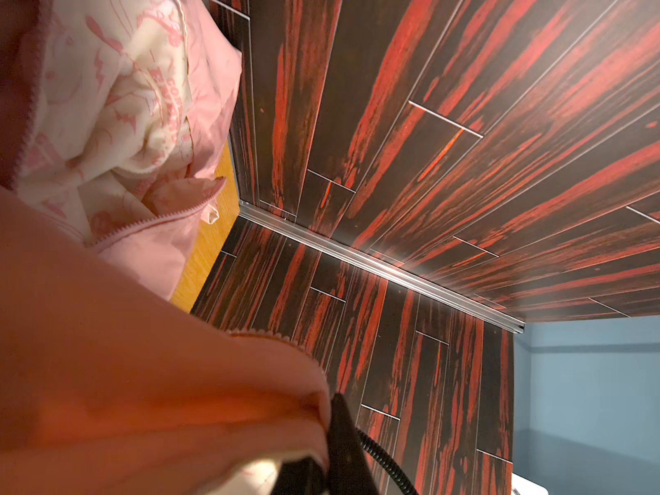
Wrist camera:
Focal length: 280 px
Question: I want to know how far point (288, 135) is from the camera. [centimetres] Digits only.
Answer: 50.5

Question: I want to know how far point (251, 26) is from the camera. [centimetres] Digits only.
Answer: 35.9

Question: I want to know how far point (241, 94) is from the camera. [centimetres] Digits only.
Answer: 46.1

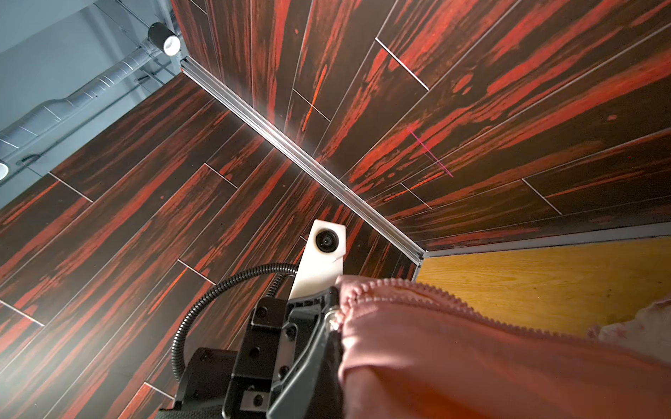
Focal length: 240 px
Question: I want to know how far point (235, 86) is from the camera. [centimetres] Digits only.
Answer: 69.4

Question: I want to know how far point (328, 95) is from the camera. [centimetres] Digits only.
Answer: 51.0

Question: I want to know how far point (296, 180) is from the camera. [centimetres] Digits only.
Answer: 78.0

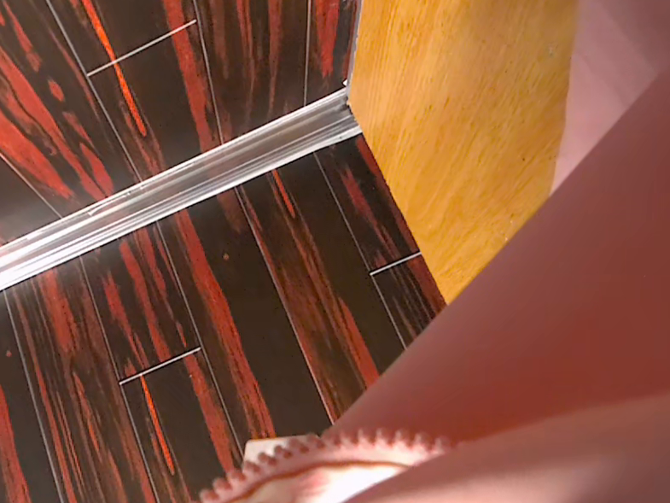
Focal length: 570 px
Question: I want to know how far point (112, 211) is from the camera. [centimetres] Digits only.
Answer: 71.4

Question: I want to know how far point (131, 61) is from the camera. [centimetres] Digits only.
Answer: 53.3

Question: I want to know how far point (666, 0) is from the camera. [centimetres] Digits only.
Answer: 25.0

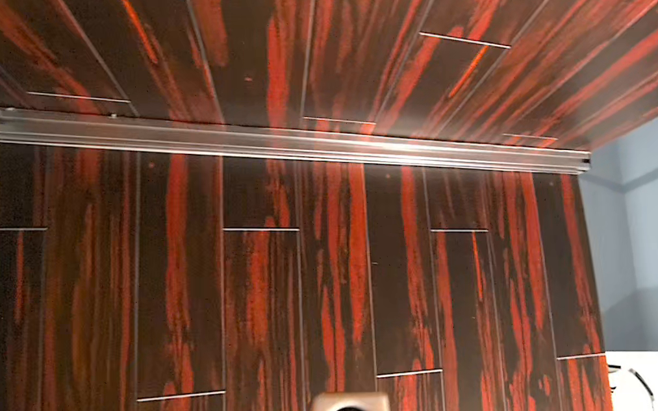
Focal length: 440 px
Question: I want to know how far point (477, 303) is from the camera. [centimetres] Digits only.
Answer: 71.4

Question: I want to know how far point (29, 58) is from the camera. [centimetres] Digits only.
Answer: 58.8

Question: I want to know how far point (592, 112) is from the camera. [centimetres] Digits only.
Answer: 64.2

